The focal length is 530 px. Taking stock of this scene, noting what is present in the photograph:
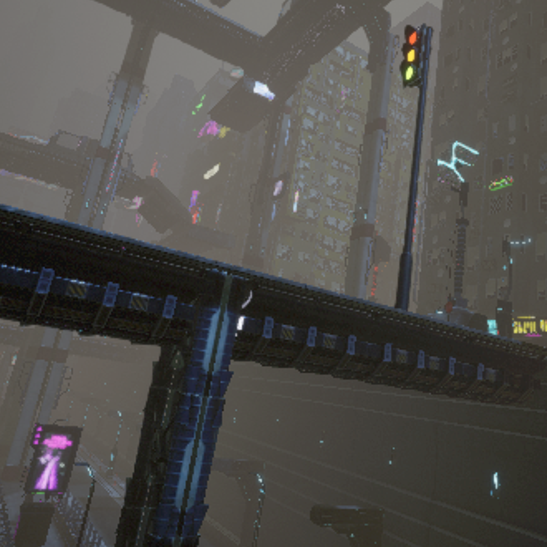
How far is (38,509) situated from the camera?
1145 inches

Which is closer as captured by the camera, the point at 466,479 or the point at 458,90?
the point at 466,479

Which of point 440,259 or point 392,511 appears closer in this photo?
point 392,511

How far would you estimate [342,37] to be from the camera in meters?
47.2

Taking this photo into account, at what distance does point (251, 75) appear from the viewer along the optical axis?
185 feet

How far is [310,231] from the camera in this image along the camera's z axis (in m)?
72.2

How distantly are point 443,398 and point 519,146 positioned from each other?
2046cm

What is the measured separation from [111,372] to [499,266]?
204ft

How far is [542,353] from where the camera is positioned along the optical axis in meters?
19.6

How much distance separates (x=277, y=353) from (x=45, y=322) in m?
5.63

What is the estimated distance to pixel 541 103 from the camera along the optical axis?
116 feet

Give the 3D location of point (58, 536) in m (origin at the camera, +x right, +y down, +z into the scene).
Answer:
(-11.77, 14.52, 32.47)

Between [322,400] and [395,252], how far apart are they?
48.6m

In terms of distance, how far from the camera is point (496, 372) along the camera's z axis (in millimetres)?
17843

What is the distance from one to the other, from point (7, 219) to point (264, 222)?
147 ft

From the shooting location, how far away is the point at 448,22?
44.7 metres

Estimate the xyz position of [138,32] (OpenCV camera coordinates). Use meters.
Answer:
(-13.07, -23.89, 52.16)

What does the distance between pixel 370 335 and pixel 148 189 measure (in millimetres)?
54068

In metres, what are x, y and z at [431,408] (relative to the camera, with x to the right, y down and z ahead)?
(7.11, 5.92, 23.44)

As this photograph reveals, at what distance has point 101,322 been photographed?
492 inches

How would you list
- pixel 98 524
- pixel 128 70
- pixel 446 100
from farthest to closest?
pixel 128 70, pixel 446 100, pixel 98 524

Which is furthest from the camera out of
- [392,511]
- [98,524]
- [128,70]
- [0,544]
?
[128,70]
